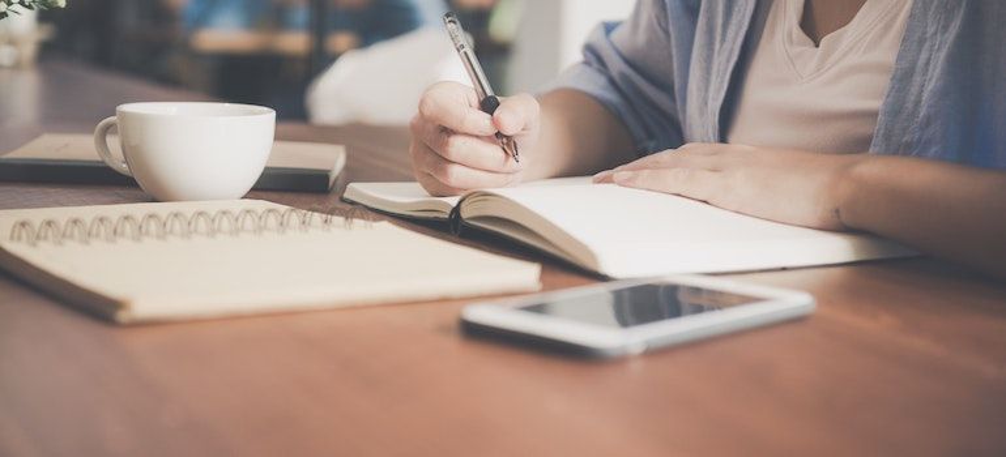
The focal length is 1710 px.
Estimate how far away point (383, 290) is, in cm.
77.9
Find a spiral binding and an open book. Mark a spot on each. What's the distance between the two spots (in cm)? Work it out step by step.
Spiral binding: pixel (187, 225), depth ≈ 85.5 cm
Open book: pixel (629, 229), depth ≈ 88.1 cm
Offset in the image plane ≈ 22.3 cm
Depth offset = 88.1 - 85.5 = 2.6 cm
Total distance = sqrt(offset in the image plane^2 + depth offset^2) = sqrt(22.3^2 + 2.6^2) = 22.5 cm
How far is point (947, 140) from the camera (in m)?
1.068
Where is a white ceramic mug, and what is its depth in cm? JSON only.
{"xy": [190, 148], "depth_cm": 97.8}
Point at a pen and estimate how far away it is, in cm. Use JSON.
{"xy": [478, 80], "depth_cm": 106.2}
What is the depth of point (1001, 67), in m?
1.042
